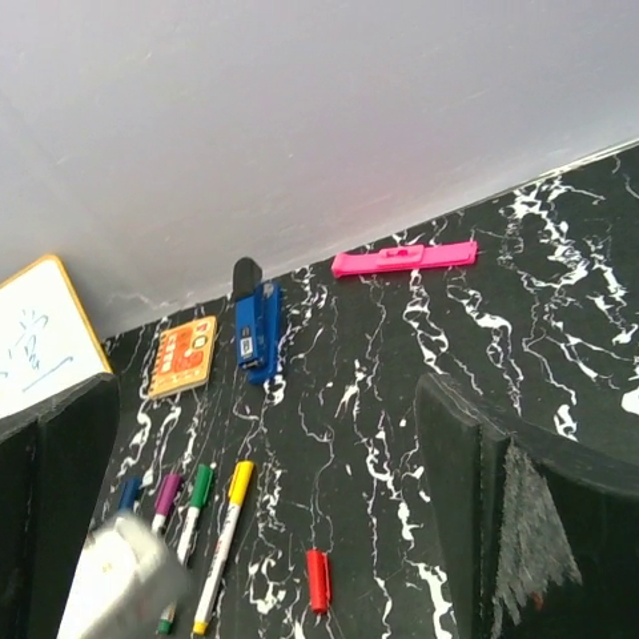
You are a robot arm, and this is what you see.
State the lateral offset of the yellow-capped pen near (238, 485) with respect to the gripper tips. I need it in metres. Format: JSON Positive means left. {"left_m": 0.039}
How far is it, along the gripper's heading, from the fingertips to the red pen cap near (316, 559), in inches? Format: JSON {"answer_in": 1.1}
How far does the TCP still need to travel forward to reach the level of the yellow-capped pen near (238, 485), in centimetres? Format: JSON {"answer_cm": 10.2}
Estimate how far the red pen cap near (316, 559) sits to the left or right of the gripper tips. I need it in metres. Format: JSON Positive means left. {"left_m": -0.024}
